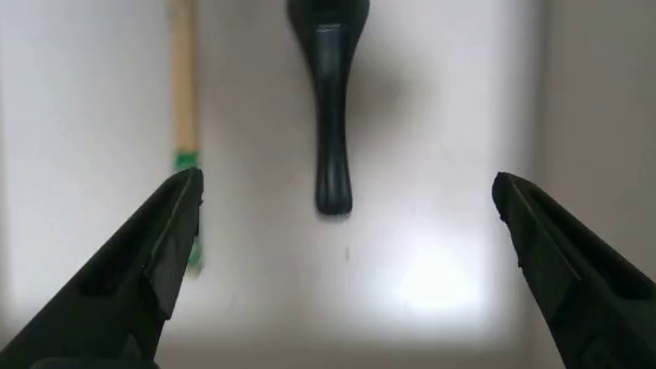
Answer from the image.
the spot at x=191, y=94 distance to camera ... 22 cm
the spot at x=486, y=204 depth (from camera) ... 23 cm
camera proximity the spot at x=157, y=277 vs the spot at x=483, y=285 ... The spot at x=157, y=277
